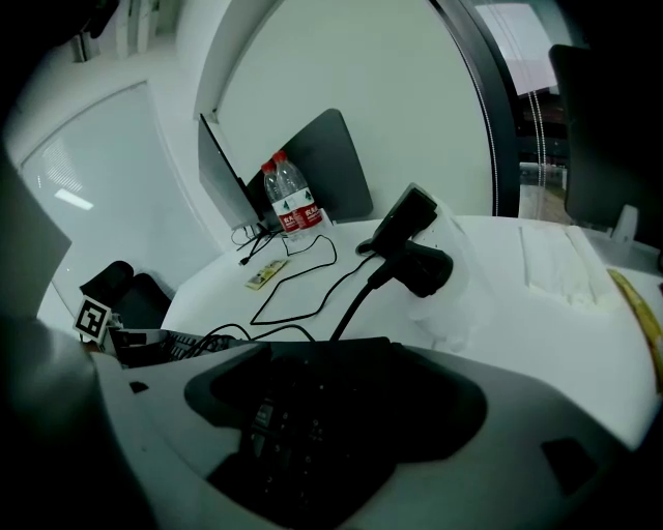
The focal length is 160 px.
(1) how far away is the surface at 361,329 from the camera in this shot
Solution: 13.1 cm.
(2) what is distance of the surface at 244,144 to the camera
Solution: 70.3 cm.
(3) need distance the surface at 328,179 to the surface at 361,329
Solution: 32.6 cm.
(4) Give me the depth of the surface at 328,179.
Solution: 33.0 cm.
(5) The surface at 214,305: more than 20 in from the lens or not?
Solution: No.
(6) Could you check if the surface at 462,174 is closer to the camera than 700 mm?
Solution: Yes.
